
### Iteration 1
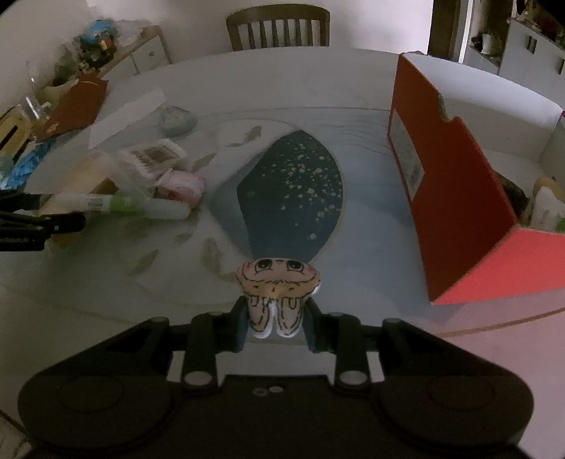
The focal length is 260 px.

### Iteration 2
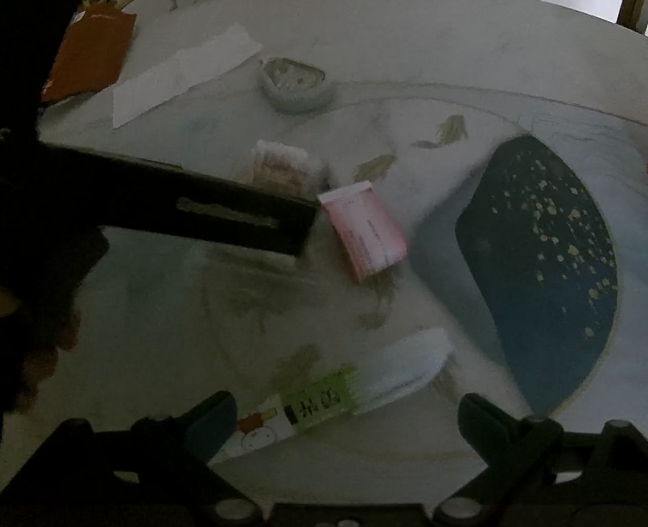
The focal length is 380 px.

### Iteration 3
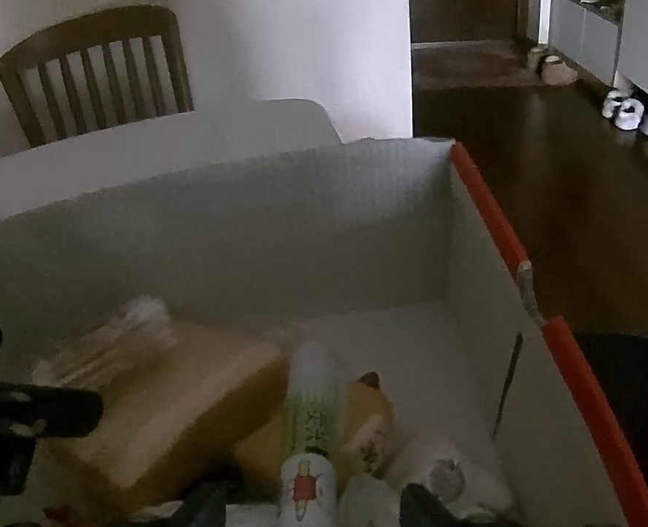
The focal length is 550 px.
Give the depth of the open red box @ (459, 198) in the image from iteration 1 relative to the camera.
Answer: Close to 13.4 centimeters.
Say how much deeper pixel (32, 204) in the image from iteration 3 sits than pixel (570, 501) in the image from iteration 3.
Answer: 32.4 centimeters.
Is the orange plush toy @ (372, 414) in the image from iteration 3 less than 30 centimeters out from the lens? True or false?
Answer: true
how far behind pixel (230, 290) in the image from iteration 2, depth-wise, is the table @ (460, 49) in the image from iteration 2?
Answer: That's about 10.3 centimeters.
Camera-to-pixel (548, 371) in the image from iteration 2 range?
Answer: Looks like 15.7 centimeters.
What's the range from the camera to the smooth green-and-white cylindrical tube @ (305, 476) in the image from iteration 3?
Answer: It's about 15.9 centimeters away.
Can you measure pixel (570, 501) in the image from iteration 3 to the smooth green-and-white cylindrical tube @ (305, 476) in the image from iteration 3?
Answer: Around 9.0 centimeters.
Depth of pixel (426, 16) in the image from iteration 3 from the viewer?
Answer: 271.7 centimeters.
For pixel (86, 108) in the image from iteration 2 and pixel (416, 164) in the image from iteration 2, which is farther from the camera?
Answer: Pixel (86, 108) in the image from iteration 2 is more distant.
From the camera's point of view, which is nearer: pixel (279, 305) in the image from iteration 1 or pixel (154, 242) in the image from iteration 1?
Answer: Pixel (279, 305) in the image from iteration 1 is nearer the lens.
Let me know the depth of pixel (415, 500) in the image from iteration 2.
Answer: Looks like 13.8 centimeters.
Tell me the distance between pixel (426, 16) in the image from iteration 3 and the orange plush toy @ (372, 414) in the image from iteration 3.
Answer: That's roughly 291.9 centimeters.
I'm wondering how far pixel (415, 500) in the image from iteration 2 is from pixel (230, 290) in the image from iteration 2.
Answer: Somewhere around 14.2 centimeters.
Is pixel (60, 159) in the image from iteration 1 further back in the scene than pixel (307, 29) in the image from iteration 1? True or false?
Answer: false
